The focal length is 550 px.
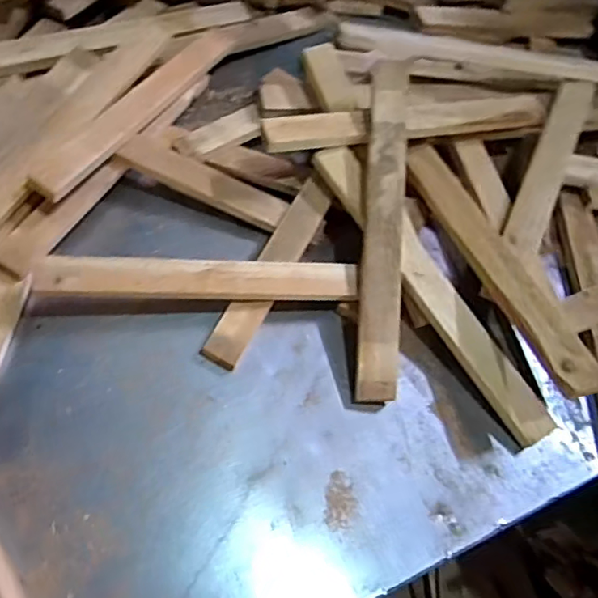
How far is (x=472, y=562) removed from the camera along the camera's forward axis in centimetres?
143.2

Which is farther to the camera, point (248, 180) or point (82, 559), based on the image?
point (248, 180)

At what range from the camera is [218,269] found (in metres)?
0.75

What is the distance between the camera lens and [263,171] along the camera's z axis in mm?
914

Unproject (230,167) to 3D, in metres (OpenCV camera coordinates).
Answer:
(-0.120, -0.204, 0.902)

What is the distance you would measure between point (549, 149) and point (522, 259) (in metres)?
0.28

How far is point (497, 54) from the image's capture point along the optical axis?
1183 mm

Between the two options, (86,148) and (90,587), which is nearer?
(90,587)

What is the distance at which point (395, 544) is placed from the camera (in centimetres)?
65.8

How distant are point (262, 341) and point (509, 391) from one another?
13.35 inches

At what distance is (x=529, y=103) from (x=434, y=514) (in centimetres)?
75.6

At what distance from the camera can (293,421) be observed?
0.72 m

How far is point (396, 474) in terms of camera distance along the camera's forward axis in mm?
719

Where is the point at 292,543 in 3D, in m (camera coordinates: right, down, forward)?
(-0.010, 0.294, 0.628)

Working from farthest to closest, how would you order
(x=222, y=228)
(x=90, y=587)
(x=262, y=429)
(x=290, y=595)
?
(x=222, y=228)
(x=262, y=429)
(x=290, y=595)
(x=90, y=587)

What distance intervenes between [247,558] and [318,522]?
9.8 centimetres

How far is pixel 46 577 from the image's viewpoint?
0.52 m

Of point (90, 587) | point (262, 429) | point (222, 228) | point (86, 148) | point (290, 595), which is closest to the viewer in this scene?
point (90, 587)

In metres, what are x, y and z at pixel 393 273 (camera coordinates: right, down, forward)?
(0.122, -0.028, 0.815)

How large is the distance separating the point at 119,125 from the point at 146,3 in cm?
39.5

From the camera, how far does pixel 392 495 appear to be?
69.7 cm

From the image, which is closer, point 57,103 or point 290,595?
point 290,595

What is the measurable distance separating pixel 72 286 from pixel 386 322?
0.42 metres
